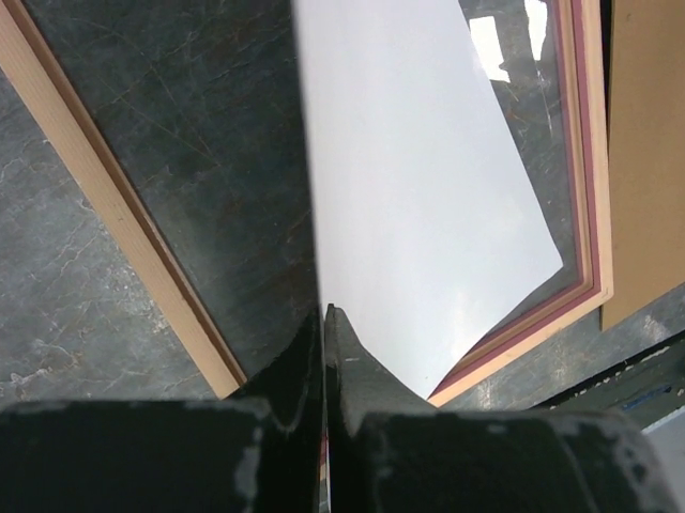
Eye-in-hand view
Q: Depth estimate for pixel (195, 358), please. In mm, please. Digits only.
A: 285
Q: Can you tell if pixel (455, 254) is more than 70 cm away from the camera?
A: Nope.
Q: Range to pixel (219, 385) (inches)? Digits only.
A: 11.8
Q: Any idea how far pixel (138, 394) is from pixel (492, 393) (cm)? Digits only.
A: 31.1
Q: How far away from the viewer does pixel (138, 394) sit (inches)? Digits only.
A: 11.7
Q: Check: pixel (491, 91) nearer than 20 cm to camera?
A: Nope.
